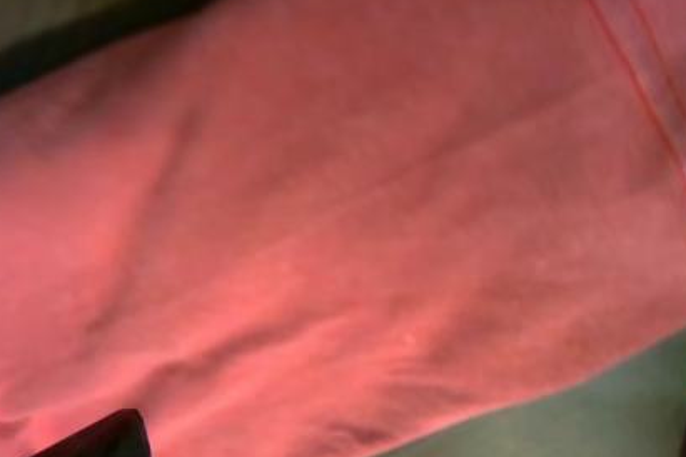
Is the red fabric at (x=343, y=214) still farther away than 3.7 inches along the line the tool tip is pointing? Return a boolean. False
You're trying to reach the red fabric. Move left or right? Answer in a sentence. To center on the red fabric, the arm must translate left.
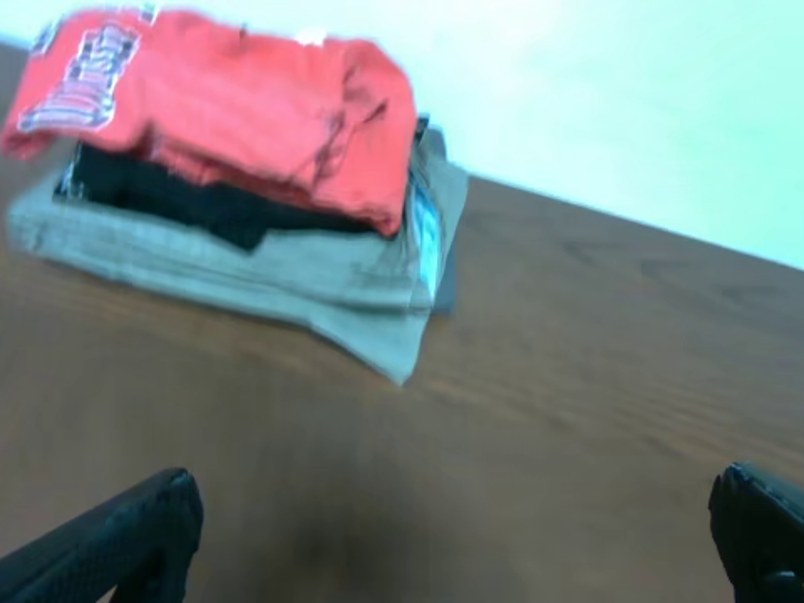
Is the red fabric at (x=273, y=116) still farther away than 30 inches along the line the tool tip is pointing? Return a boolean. False
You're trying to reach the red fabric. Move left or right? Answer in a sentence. To center on the red fabric, the arm must translate left.
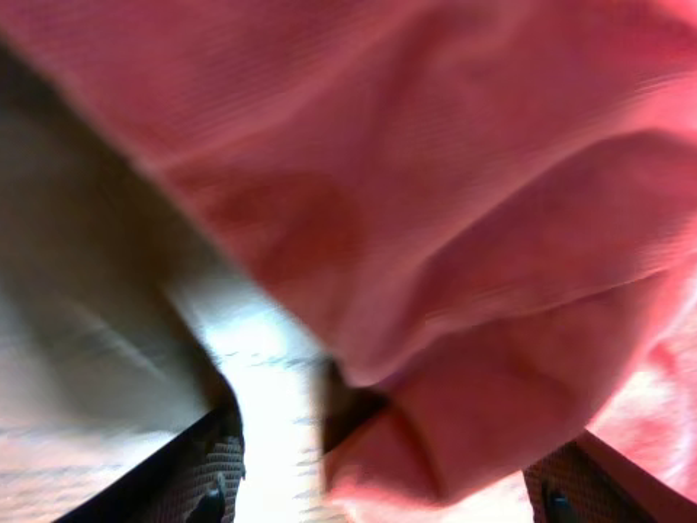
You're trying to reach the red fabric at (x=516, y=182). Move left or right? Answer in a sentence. To center on the red fabric, the arm must translate right.
